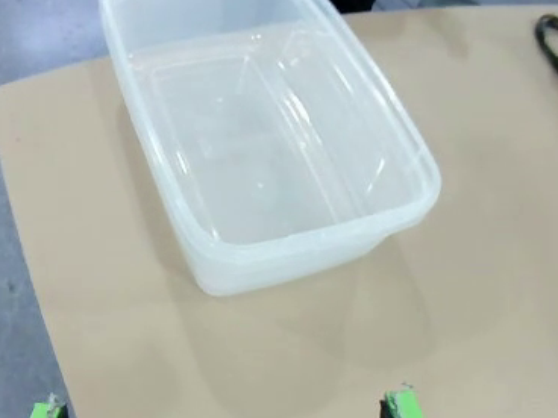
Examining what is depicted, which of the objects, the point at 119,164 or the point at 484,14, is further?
the point at 484,14

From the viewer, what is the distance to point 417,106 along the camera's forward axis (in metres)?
0.64

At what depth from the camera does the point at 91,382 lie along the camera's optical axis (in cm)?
39.6

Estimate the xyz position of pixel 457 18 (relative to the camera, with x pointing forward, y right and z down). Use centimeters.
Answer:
(76.9, 26.9, -28.9)

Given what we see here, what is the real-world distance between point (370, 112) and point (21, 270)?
117.6 cm

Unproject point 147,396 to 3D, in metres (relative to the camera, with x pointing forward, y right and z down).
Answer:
(0.401, -0.101, 0.145)

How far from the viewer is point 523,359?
49.2 cm

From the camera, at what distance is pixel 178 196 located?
37.4 cm

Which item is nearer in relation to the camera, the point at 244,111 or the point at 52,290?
the point at 52,290

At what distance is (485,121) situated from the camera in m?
0.66

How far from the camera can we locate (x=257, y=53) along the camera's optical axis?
0.61 m

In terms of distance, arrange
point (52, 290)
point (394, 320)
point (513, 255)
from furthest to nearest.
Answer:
1. point (513, 255)
2. point (394, 320)
3. point (52, 290)

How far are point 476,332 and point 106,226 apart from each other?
35.8 cm

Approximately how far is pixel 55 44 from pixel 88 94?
146.6 centimetres

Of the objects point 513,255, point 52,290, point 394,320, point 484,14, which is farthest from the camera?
point 484,14

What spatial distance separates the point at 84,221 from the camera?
18.43 inches

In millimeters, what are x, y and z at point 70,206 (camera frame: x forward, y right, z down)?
(474, -188, -5)

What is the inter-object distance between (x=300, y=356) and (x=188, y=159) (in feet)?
0.70

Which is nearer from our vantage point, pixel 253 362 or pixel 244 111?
pixel 253 362

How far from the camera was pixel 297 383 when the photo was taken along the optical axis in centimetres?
43.2

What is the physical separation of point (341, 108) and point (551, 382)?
13.40 inches

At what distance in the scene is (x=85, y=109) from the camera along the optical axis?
0.54m

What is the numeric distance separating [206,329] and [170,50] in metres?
0.31
